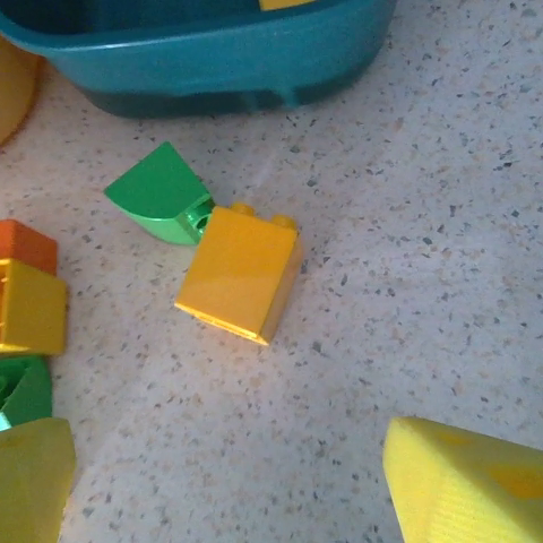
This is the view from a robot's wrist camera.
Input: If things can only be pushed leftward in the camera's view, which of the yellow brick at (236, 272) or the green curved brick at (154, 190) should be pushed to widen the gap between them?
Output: the green curved brick
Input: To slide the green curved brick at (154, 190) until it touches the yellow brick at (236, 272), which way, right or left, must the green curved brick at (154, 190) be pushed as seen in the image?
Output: right
